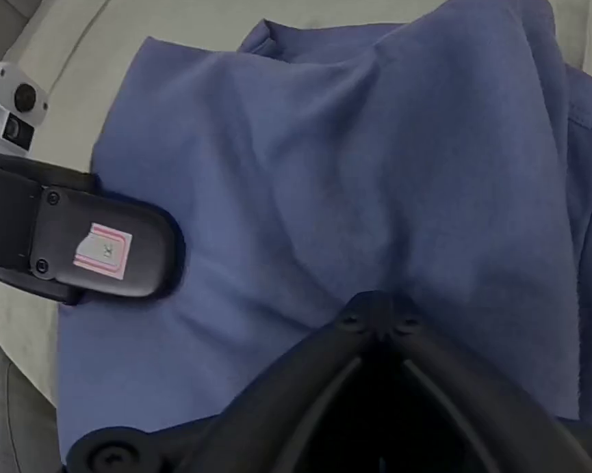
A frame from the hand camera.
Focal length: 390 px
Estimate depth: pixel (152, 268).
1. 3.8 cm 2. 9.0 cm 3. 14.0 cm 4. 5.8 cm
3
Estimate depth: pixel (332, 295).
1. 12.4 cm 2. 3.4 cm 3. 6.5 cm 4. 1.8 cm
1
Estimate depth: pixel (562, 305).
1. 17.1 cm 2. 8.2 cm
2
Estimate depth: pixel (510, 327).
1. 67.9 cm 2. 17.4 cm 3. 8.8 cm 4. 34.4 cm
3
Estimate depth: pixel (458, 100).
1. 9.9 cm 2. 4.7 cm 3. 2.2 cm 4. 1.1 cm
1
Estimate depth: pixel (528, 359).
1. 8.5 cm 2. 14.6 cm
1
